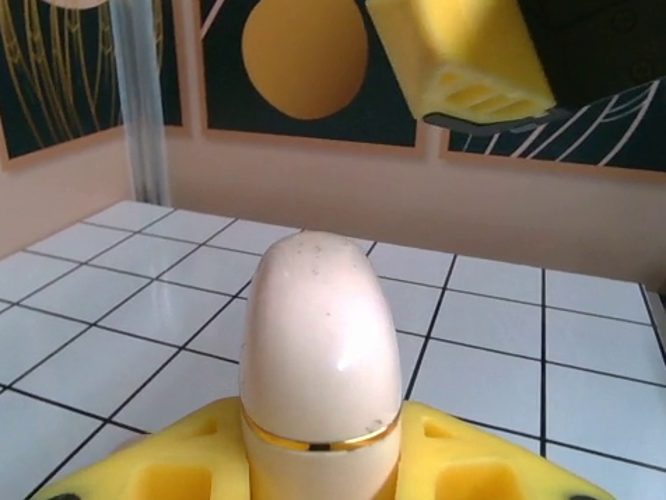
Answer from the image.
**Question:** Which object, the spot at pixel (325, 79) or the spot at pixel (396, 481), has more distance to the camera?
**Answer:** the spot at pixel (325, 79)

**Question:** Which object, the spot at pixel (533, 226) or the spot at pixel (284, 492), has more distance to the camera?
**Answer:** the spot at pixel (533, 226)

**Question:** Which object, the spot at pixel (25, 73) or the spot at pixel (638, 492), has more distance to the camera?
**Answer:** the spot at pixel (25, 73)

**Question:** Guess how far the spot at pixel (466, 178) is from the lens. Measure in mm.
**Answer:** roughly 710 millimeters

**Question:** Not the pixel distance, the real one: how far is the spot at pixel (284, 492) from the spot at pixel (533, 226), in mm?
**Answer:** roughly 689 millimeters

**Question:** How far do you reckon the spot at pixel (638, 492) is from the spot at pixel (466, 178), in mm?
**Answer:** roughly 424 millimeters

